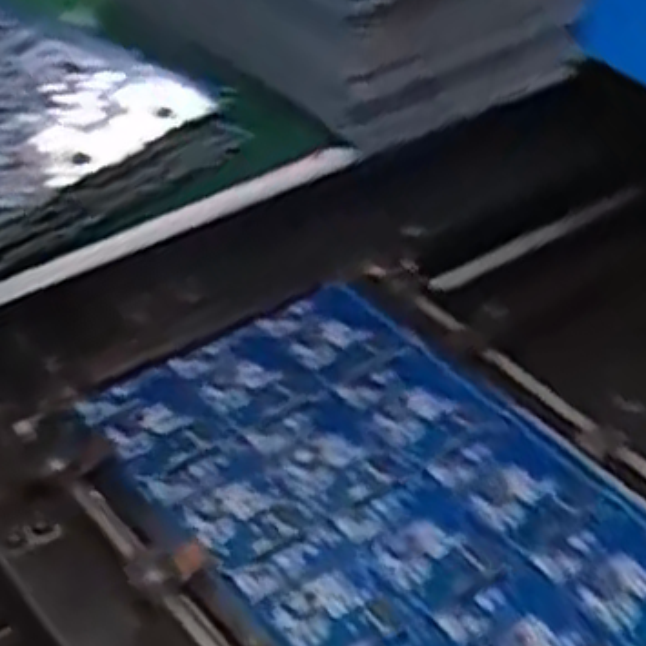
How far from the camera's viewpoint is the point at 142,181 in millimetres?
440

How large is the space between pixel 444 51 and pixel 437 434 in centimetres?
17.5

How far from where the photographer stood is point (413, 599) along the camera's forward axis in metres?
0.372

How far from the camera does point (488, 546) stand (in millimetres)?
391

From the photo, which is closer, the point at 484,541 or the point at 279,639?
the point at 279,639

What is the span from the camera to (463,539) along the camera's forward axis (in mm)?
393

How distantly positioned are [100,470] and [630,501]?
182 mm

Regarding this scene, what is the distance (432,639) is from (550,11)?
30.5 cm

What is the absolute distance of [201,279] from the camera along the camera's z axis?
0.485 metres

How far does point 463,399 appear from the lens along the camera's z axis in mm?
445

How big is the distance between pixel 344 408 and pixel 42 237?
0.127 meters

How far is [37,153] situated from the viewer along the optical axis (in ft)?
1.347

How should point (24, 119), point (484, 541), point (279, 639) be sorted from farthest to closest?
point (24, 119), point (484, 541), point (279, 639)

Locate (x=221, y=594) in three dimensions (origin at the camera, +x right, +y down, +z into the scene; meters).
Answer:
(-0.032, 0.086, 0.370)

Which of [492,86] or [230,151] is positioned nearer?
[230,151]

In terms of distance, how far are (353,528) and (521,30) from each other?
259 millimetres

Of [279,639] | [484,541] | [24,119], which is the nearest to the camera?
[279,639]

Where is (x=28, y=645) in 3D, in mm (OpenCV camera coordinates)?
(-106, 117, 413)

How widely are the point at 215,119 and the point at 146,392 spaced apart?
0.105m

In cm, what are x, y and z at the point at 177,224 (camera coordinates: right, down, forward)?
(-5.7, -3.8, 46.7)

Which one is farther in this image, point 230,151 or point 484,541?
point 230,151

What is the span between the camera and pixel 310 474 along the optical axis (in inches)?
16.13

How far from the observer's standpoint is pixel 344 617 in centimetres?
36.4
